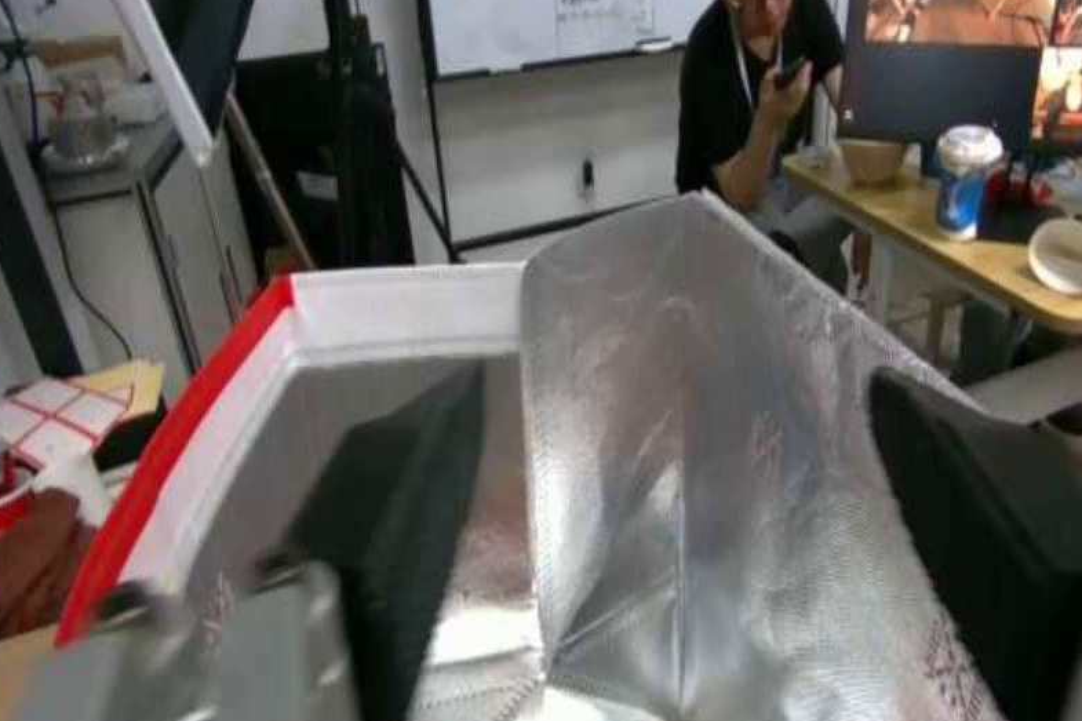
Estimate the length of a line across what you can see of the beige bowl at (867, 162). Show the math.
Physical size ≈ 10.7 cm
Edges: (845, 162), (902, 162)
Size in pixels = 902 − 845 = 57 px
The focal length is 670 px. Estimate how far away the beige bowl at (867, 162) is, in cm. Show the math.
Distance from the camera = focal length × physical size / size in pixels = 670 × 10.7 / 57 = 125.8 cm
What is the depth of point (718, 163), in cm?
189.1
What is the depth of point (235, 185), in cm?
226.1
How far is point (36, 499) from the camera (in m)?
0.826
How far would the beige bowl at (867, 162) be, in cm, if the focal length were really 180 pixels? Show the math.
Distance from the camera = focal length × physical size / size in pixels = 180 × 10.7 / 57 = 33.8 cm
